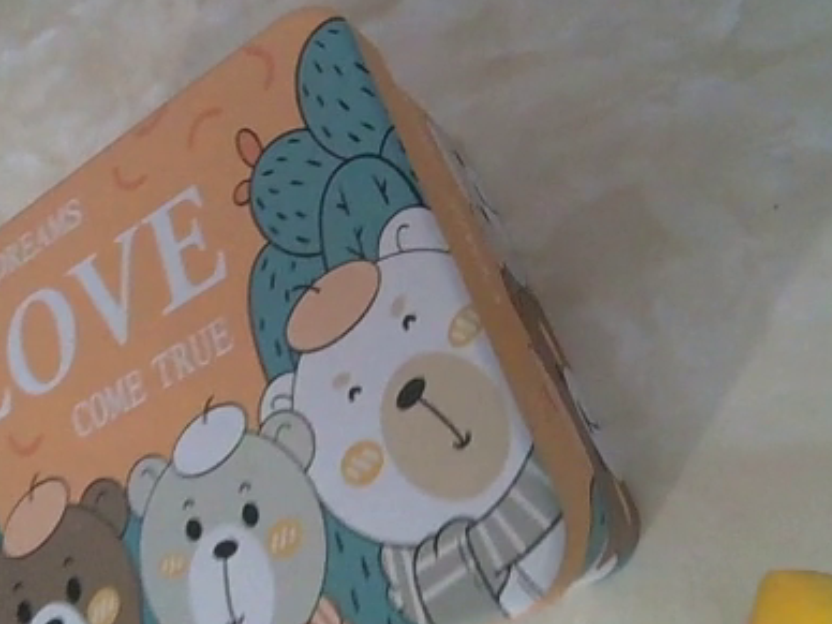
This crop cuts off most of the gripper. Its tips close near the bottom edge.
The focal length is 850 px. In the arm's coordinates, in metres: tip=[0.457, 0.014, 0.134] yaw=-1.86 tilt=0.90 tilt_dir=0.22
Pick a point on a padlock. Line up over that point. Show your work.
Padlock: pixel (221, 417)
Spot straight below the gripper: (492, 597)
Error right in the image ≈ -0.054 m
Error up in the image ≈ 0.033 m
Image right, in the arm's axes = (cos(yaw), sin(yaw)) = (cos(-1.86), sin(-1.86)) = (-0.285, -0.958)
Image up, in the arm's axes = (-sin(yaw), cos(yaw)) = (0.958, -0.285)
Move = error right × image right + error up × image up = -0.054 × (-0.285, -0.958) + 0.033 × (0.958, -0.285) = (0.047, 0.042) m
Goal = tip + move = (0.457, 0.014) + (0.047, 0.042) = (0.504, 0.056) m
Length of the move = √(0.047² + 0.042²) = 0.063 m
Lined up to begin with (within 0.02 m)? 0.063 ≥ 0.02, so no
